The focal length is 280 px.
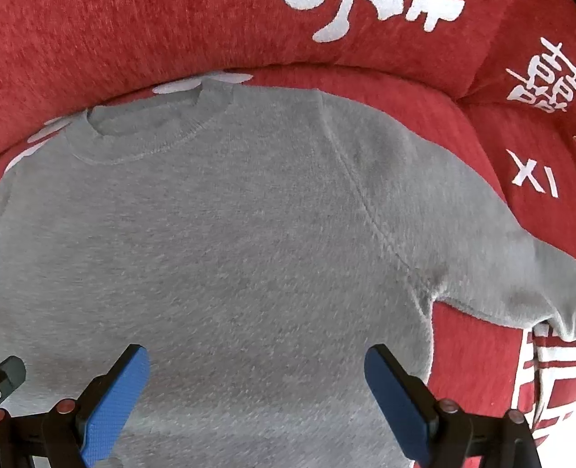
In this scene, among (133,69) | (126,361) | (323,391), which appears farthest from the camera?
(133,69)

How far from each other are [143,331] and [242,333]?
2.66 inches

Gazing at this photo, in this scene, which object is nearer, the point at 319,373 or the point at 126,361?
the point at 126,361

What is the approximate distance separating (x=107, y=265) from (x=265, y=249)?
117 mm

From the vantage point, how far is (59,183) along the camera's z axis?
19.6 centimetres

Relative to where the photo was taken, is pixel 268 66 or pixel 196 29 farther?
pixel 268 66

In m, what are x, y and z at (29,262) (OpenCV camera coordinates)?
(-0.227, 0.017, 0.167)

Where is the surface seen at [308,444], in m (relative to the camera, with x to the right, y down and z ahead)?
(0.017, 0.132, 0.140)

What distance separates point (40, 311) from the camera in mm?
153

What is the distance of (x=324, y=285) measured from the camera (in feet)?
0.586

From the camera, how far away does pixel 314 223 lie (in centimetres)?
19.5

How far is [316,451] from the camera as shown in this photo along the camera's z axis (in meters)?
0.139

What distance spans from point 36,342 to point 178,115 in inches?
9.22

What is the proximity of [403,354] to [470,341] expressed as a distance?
0.073 meters

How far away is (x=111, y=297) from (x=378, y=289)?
0.186 m

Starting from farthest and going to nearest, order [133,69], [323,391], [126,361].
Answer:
[133,69] > [323,391] > [126,361]

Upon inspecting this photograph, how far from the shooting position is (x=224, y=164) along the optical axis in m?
0.208

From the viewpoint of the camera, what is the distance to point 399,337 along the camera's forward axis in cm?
16.8

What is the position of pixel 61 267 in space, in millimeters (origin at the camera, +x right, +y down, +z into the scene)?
(-180, 21, 168)

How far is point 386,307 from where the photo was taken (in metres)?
0.175

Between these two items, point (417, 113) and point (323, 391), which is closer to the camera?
point (323, 391)

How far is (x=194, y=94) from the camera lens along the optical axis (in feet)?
0.781

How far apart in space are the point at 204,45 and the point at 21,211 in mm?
242
